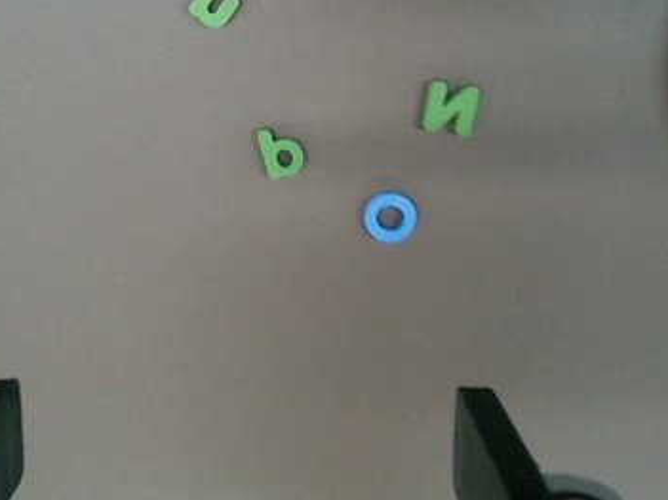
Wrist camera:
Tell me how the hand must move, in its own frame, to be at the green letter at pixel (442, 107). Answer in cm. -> right by 10.6 / up by 5.8 / forward by 29.8
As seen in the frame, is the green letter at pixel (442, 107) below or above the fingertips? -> above
